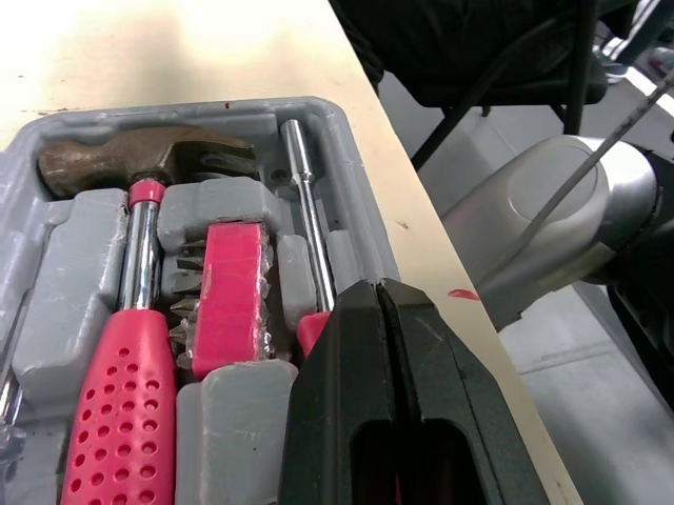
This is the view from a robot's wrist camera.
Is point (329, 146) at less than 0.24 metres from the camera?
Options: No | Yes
Yes
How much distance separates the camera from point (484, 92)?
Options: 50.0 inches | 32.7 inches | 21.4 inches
32.7 inches
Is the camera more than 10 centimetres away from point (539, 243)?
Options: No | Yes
Yes
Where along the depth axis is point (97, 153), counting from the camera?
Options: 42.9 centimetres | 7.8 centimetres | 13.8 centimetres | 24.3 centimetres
13.8 centimetres
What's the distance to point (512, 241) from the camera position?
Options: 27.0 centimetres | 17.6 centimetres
27.0 centimetres
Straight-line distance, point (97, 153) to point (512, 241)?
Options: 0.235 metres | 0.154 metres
0.235 metres
